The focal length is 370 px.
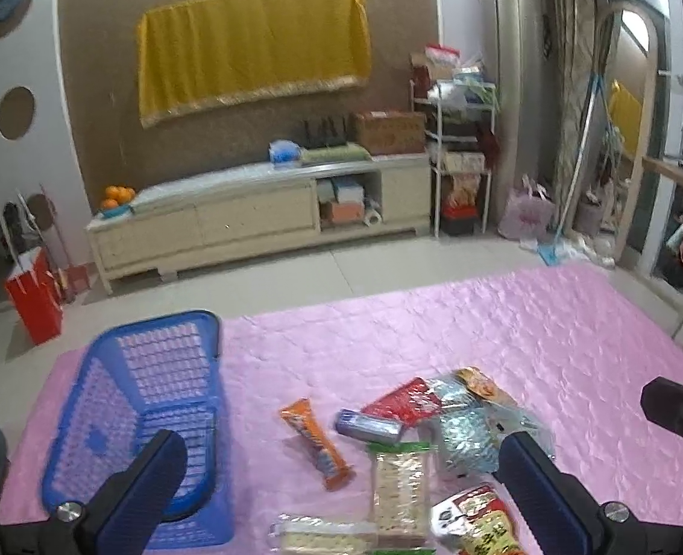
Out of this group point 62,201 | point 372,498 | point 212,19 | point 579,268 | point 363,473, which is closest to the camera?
point 372,498

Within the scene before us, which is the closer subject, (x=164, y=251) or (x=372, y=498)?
(x=372, y=498)

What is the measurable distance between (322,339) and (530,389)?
0.31 meters

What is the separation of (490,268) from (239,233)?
3.819ft

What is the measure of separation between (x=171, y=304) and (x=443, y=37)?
197.8cm

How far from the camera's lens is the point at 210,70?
1.50 meters

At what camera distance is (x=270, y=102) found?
1.73m

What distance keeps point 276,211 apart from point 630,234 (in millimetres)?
1853

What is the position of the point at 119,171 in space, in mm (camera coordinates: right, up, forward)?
(-1182, 609, 1680)

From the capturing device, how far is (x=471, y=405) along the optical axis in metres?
0.40

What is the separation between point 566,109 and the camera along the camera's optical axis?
1.57 m

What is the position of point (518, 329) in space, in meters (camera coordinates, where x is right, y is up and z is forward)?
(0.285, -0.078, 0.542)

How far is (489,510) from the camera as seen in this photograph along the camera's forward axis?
28.1 centimetres

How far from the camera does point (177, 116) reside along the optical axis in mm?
1571

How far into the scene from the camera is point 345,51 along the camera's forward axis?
1616mm

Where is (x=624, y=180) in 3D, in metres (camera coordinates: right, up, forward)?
(2.189, 0.838, 2.199)

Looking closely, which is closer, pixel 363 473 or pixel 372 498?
pixel 372 498

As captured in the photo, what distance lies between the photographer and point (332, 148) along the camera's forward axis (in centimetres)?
172.0

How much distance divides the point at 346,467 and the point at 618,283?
173.2cm

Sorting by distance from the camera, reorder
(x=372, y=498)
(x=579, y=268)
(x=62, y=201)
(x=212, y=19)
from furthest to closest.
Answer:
(x=62, y=201), (x=212, y=19), (x=579, y=268), (x=372, y=498)

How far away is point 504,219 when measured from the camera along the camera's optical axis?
5.962 feet

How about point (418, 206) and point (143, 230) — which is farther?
point (418, 206)

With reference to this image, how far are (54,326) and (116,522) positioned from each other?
1796 millimetres
